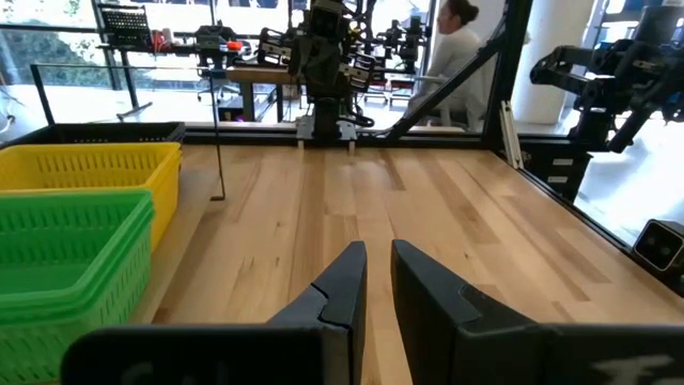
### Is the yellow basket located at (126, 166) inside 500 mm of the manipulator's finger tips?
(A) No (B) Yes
B

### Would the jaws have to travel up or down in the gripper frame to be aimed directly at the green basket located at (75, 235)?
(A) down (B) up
A

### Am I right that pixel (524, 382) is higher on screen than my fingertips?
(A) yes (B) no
B

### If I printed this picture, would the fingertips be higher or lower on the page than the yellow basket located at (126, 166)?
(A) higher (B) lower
B

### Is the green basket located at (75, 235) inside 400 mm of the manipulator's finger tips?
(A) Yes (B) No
A

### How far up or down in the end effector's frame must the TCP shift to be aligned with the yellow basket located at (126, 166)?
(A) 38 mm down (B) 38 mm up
A

